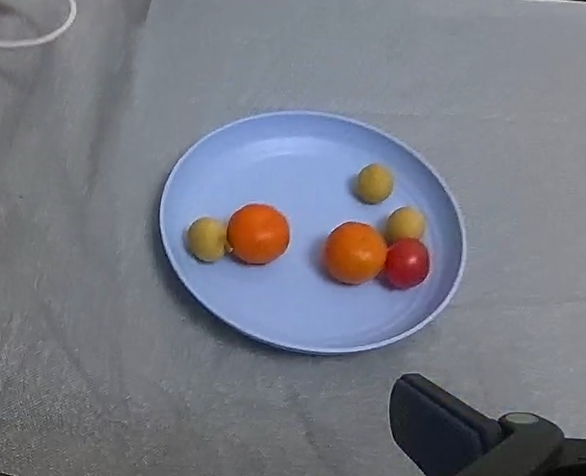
> How far is pixel (418, 322) from me, looking through this camera?
around 34.9 cm
> Depth estimate for the yellow-green fruit @ (404, 225), please.
around 39.8 cm
> Depth reading at the blue plate @ (296, 151)?
around 44.6 cm
> How far from the camera would you say pixel (388, 27) is?
around 58.3 cm
> What depth does the camera see pixel (402, 112) at?
around 50.7 cm
> Pixel (11, 202) and pixel (332, 139): which one is nearer to the camera?
pixel (11, 202)
> By what amount is pixel (560, 4) deeper than pixel (159, 327)?
around 29.8 cm
